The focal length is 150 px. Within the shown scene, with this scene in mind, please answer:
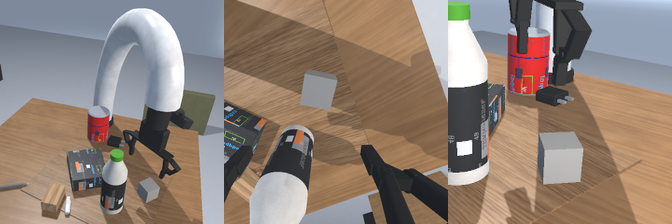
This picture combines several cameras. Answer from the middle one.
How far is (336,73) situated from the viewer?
21.4 centimetres

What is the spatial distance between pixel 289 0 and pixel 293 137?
18.0cm

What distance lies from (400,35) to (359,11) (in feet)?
0.206

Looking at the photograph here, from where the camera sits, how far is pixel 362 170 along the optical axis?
11.65 inches

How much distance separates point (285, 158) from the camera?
0.167 meters

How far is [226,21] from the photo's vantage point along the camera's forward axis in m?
0.175

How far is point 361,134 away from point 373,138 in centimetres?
2.5

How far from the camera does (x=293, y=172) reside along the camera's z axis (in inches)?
6.04

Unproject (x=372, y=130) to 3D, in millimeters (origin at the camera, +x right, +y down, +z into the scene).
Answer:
(60, 31, 261)

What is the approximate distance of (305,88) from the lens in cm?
17.8

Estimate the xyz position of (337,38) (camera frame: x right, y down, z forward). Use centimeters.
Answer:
(0.1, -9.8, 19.9)

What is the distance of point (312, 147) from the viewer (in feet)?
0.744

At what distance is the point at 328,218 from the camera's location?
6.024 feet

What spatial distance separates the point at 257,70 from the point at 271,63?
0.025m

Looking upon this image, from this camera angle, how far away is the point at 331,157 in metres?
0.276

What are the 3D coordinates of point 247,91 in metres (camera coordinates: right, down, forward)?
(-0.141, -0.032, 0.213)
